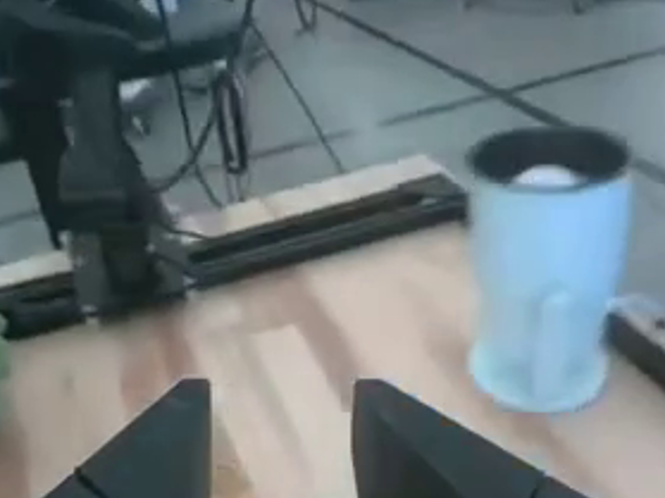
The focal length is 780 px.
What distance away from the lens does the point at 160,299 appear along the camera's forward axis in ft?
2.591

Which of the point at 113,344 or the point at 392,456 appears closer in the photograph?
the point at 392,456

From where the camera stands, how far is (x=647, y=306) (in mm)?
699

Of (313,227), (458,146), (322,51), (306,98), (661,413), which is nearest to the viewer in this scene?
(661,413)

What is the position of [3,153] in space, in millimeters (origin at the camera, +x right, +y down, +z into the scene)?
(-523, -153, 1172)

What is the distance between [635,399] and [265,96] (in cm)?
325.1

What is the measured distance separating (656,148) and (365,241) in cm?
236.5

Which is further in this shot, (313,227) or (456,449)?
(313,227)

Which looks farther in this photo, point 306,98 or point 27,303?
point 306,98

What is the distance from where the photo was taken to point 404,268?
818mm

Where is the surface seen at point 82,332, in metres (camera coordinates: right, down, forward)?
(-0.259, 0.086, 0.770)

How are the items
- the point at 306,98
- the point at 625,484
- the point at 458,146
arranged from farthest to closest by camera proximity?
the point at 306,98 > the point at 458,146 > the point at 625,484

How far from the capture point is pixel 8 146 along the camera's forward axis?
117.2 centimetres

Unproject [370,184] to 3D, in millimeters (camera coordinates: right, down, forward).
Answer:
(41, -77, 961)

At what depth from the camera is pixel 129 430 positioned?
0.271 feet

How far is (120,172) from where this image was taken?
0.719 metres

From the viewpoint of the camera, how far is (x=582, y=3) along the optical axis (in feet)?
14.146

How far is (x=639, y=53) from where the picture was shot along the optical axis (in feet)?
12.109

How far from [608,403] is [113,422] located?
0.399 metres

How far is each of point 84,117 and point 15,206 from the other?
7.532 feet

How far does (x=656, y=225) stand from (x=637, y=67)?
1.298 meters

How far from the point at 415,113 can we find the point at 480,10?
141.0 cm

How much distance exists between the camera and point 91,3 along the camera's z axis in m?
0.442
